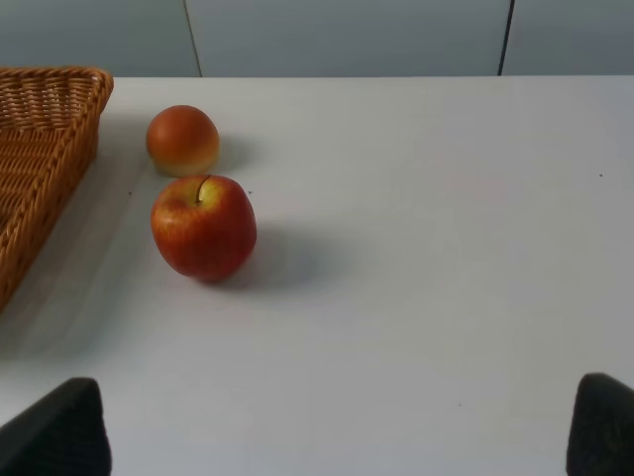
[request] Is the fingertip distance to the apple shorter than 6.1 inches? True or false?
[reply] False
